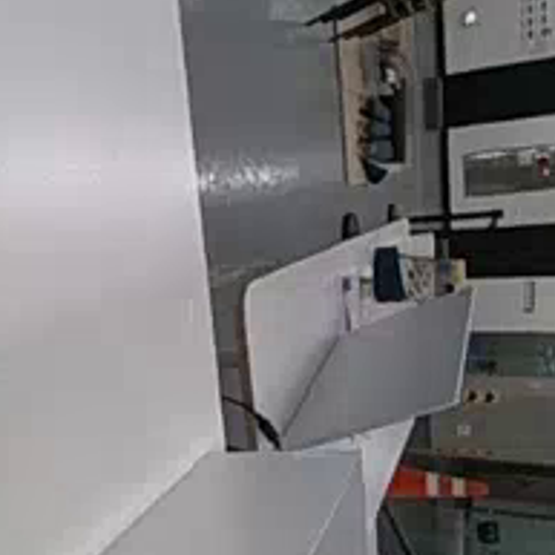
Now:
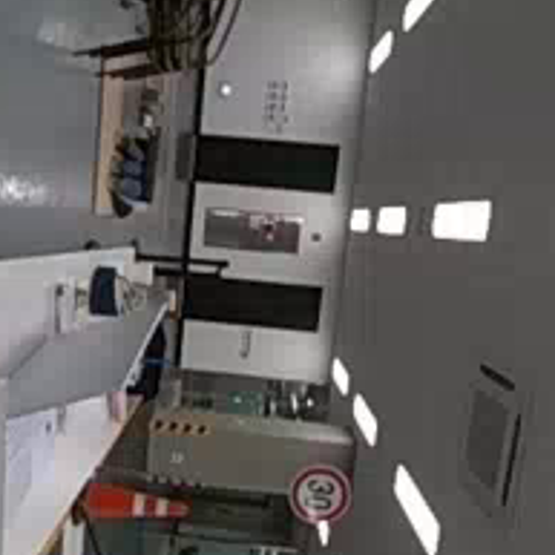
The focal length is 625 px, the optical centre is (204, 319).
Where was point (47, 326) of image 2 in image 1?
[337, 324]
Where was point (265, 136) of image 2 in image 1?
[525, 58]
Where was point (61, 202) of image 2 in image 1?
[314, 181]
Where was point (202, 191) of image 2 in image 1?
[457, 136]
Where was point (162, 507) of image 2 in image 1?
[459, 487]
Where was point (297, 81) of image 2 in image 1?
out of view
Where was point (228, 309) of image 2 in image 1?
[503, 261]
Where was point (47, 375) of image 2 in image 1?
[352, 386]
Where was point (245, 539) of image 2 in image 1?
[554, 514]
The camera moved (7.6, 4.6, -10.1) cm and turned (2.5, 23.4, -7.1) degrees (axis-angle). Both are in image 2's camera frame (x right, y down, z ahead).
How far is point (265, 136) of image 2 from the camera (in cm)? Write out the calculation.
Match in image 1: (525, 58)
Lens distortion: small
Corrected for the turn = (525, 58) rotated by (-2.5, -23.4, 7.1) degrees = (267, 139)
Parallax in y = 139 - 136 = 3 px, too small to triangulate
Depth ~ 1005.4 cm
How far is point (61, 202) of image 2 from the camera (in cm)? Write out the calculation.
Match in image 1: (314, 181)
Lens distortion: small
Corrected for the turn = (314, 181) rotated by (-2.5, -23.4, 7.1) degrees = (70, 207)
Parallax in x = 70 - 61 = 9 px, too small to triangulate
Depth ~ 385.5 cm
